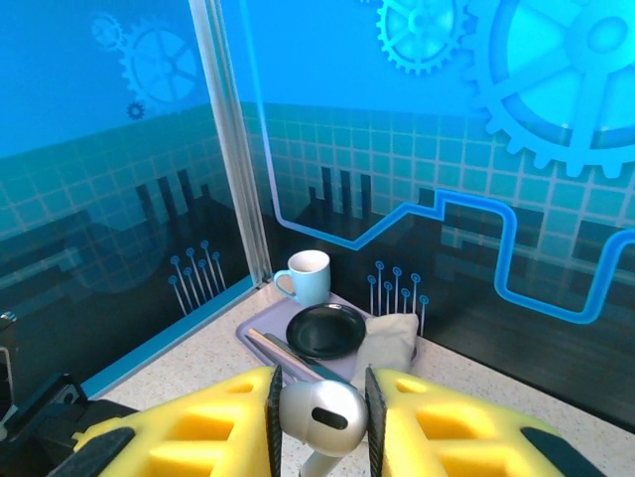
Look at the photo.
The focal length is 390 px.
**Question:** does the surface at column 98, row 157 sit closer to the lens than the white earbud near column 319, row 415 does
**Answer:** no

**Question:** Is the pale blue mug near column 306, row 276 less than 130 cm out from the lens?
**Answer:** yes

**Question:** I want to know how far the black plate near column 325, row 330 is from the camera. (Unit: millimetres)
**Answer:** 744 mm

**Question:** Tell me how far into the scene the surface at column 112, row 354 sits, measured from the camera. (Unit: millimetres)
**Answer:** 750 mm

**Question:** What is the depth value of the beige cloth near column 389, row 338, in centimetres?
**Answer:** 67.7 cm

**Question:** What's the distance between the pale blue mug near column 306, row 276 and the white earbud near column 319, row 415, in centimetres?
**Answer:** 67.6 cm

